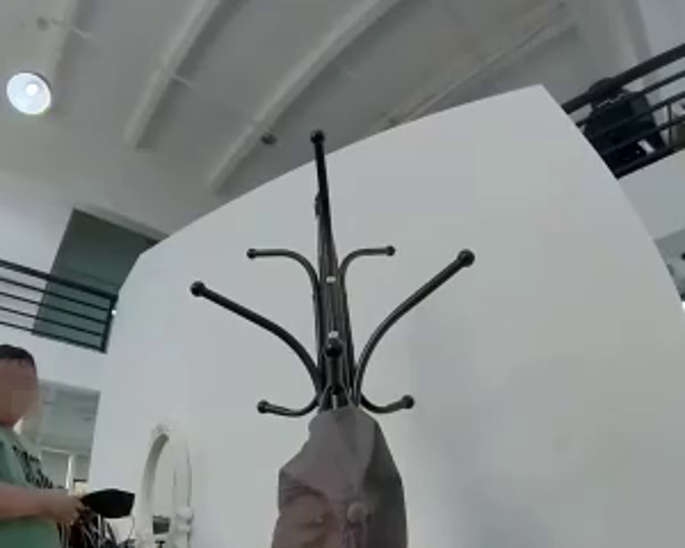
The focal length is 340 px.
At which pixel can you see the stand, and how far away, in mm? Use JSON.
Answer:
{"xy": [332, 302], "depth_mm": 517}

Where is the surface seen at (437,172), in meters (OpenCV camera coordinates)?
(0.239, -0.260, 0.924)

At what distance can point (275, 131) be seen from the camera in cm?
549.4

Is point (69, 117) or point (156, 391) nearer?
point (156, 391)

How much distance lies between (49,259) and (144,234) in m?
1.720

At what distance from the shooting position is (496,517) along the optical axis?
1.491 ft

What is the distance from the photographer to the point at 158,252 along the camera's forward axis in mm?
2936

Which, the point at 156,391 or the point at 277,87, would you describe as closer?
the point at 156,391

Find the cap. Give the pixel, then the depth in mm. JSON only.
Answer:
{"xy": [341, 496], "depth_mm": 227}

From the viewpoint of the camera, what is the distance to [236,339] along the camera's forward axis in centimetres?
126.6

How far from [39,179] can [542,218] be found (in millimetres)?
5981

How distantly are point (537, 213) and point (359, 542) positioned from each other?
67.7 centimetres

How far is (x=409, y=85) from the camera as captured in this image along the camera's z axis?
508.9 centimetres

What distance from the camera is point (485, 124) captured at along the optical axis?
0.886 metres

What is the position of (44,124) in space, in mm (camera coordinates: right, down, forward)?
(-4298, -2709, 4255)

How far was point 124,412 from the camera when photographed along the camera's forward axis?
2071 mm

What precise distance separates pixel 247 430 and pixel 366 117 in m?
5.360

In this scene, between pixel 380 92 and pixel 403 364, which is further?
pixel 380 92

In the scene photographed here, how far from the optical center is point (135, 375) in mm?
2125
